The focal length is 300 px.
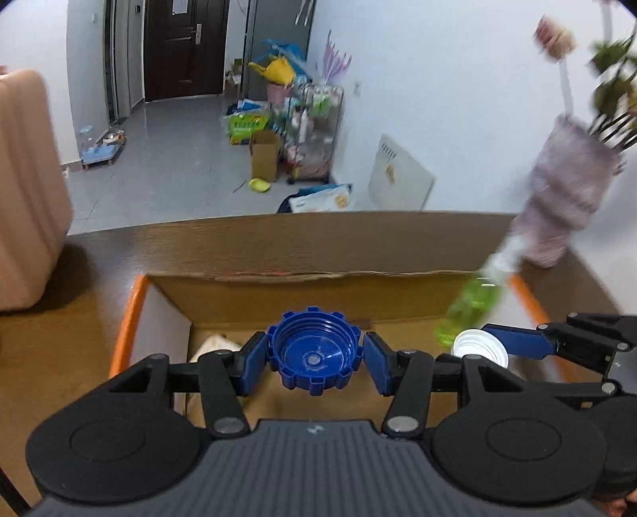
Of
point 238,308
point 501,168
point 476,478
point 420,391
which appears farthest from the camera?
point 501,168

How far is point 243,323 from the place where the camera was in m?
0.24

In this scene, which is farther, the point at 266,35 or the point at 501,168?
the point at 266,35

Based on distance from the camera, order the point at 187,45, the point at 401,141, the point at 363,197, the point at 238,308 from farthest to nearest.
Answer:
the point at 187,45 → the point at 363,197 → the point at 401,141 → the point at 238,308

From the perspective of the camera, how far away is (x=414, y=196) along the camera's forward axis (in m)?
1.10

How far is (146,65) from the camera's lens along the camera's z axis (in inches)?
115.05

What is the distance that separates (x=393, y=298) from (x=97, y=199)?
2.13 m

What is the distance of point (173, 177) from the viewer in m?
1.86

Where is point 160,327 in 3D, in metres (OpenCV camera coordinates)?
(-0.113, 0.046, 0.191)

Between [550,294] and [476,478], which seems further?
[550,294]

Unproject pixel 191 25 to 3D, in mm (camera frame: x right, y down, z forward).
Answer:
(-1703, -3226, 2761)

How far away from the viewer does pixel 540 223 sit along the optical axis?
0.37 metres

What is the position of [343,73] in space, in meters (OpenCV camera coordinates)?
(0.161, -1.172, 1.552)

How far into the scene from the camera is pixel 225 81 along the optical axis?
3.42m

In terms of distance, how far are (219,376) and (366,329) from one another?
20.4 centimetres

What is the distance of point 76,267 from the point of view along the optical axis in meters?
0.27

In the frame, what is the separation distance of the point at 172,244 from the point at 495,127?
0.85 metres

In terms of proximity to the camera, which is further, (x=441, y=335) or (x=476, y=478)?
(x=441, y=335)

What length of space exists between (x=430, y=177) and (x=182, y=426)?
109.4 centimetres

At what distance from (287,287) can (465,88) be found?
0.93m

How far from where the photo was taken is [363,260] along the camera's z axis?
34.5 cm

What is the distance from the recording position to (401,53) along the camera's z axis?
1.01 metres

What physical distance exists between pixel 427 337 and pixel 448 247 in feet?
0.57
